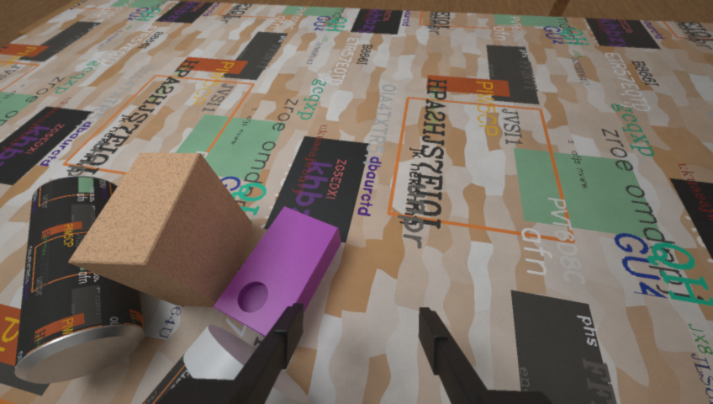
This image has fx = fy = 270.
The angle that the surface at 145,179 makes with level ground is 0 degrees.
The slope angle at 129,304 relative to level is 85 degrees.
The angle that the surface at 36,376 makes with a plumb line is 0 degrees.
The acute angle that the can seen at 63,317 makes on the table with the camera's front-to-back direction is 27 degrees.
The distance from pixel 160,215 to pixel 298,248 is 8.3 centimeters.
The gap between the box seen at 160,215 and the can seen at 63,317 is 1.2 centimeters.
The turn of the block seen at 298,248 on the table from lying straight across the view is 65 degrees.
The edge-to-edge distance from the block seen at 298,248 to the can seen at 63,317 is 4.5 centimeters.
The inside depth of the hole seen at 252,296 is 0.8 centimeters.
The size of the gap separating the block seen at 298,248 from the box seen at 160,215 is 0.5 centimeters.
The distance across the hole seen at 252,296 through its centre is 1.9 centimeters.
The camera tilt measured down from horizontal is 56 degrees.
